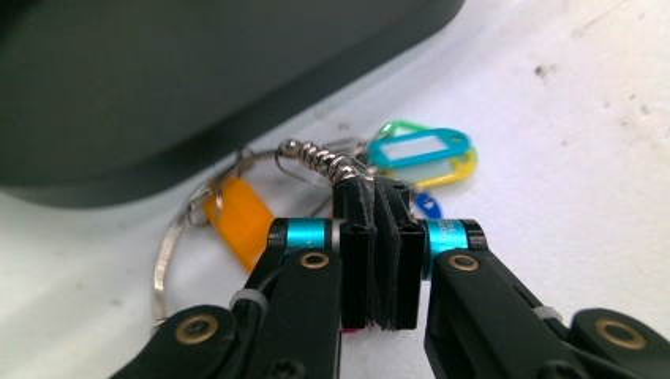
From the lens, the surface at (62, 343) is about 12.9 cm away.
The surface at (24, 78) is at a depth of 16.1 cm.
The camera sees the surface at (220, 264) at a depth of 14.3 cm.
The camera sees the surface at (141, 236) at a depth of 14.4 cm.
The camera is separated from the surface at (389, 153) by 15.2 cm.
